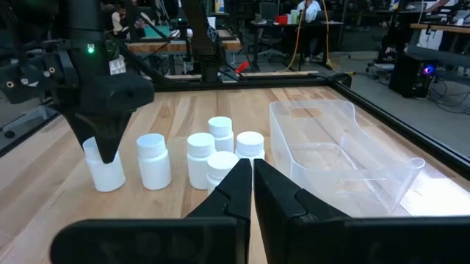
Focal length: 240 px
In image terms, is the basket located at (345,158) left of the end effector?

no

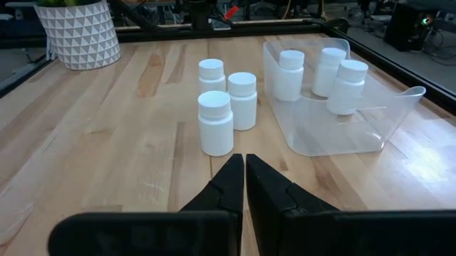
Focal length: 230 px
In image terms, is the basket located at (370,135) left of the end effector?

no

